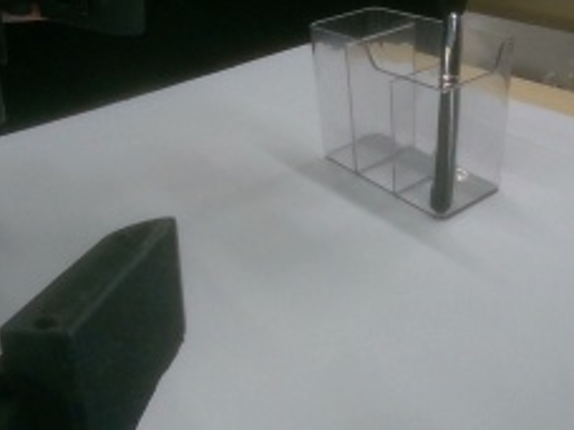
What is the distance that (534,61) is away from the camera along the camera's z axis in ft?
5.92

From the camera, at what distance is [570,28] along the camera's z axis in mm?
1583

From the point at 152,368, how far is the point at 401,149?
272mm

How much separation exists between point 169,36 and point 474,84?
65.4 cm

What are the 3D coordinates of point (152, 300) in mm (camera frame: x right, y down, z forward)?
(-21, 14, 89)

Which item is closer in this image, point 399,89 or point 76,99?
point 399,89

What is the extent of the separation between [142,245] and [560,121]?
1.398ft

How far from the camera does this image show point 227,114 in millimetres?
522

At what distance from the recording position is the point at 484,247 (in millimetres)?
308

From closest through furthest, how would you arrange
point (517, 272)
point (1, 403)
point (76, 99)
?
point (1, 403), point (517, 272), point (76, 99)

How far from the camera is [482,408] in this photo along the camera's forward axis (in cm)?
22.2

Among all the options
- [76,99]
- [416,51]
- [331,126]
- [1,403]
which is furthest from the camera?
[76,99]

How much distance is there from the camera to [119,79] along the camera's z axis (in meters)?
0.82

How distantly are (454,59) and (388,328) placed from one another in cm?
17.3

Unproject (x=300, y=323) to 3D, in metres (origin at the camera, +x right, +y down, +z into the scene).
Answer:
(0.008, 0.055, 0.279)

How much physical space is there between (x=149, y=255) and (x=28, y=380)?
0.03 m

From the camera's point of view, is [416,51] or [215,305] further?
[416,51]

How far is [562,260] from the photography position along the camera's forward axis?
29.1cm

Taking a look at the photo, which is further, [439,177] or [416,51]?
[416,51]

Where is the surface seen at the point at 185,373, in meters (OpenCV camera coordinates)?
(-0.047, 0.074, 0.263)

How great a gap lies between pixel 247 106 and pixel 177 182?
143 mm

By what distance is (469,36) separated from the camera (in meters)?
0.33

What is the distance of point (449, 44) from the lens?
32.8cm
